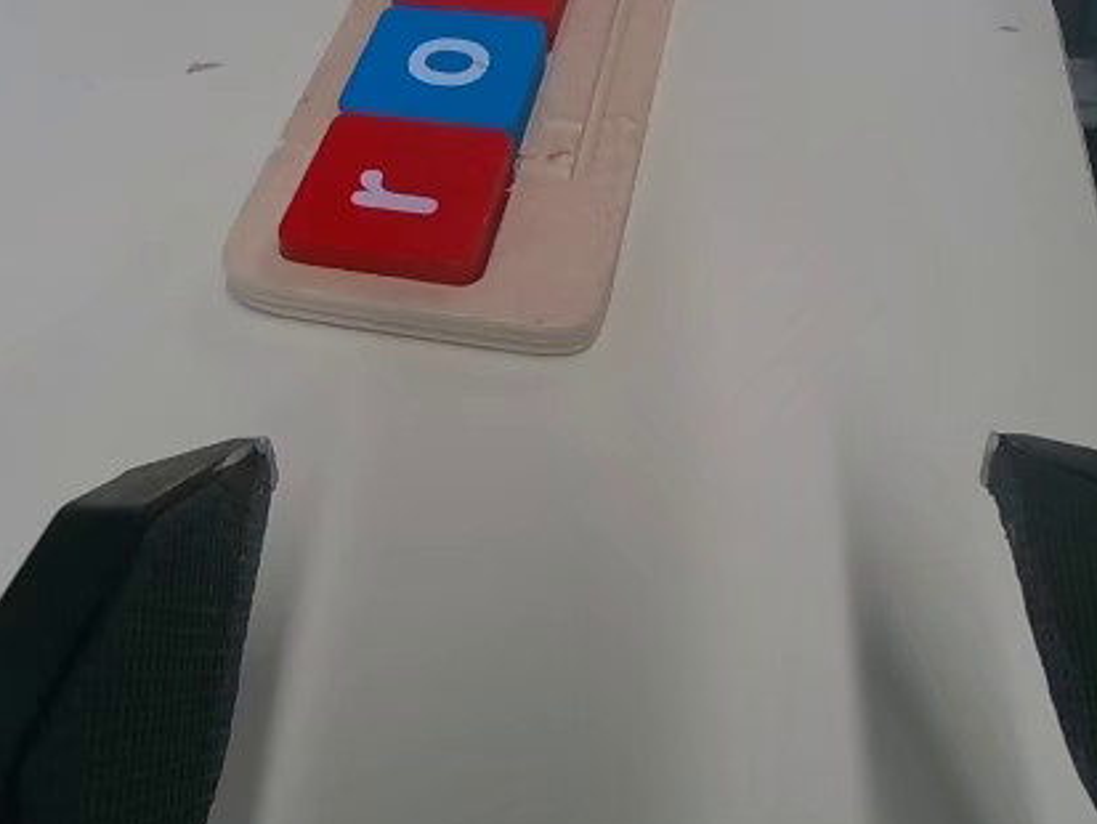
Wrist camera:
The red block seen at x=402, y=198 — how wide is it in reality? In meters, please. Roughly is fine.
About 0.03 meters
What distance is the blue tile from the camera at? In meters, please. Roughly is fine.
About 0.20 meters
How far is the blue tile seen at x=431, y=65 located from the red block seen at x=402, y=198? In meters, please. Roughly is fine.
About 0.03 meters
